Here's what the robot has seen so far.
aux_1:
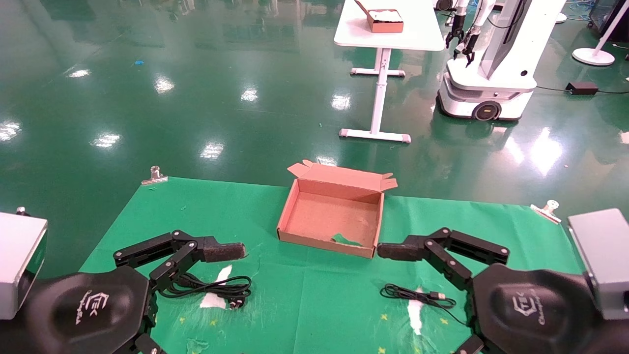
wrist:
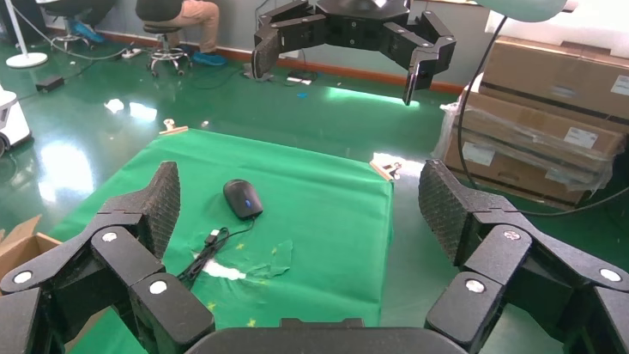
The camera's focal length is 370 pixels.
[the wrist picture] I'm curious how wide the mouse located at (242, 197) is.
0.059 m
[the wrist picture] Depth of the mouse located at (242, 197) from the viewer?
0.733 m
